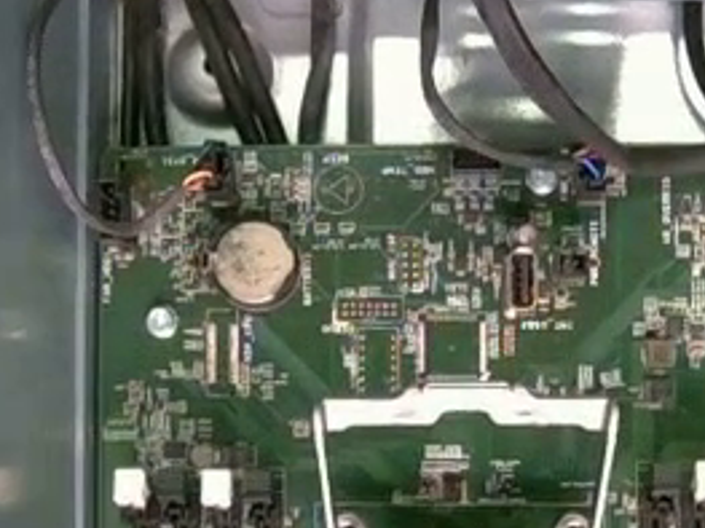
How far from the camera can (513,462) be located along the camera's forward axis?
0.26 meters

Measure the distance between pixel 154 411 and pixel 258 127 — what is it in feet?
0.26

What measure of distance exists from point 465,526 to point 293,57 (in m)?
0.13

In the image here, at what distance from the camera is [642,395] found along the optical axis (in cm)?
25.6

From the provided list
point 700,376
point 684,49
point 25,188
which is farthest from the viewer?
point 684,49

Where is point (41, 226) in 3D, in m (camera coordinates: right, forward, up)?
(-0.069, 0.243, 0.008)

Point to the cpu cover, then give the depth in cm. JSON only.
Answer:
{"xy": [462, 411], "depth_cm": 25.9}

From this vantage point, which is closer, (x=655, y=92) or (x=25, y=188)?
(x=25, y=188)

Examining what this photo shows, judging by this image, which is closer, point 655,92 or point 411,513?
point 411,513

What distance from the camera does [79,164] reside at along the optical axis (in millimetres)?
266

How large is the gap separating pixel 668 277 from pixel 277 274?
96 mm

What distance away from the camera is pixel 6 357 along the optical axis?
221 millimetres

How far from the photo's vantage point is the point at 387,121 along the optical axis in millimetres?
284

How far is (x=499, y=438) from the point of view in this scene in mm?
257

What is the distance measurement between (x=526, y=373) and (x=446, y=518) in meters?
0.04

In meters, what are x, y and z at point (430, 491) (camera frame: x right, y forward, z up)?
(0.019, 0.257, -0.056)

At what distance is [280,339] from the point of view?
265 mm

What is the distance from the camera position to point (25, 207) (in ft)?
0.77
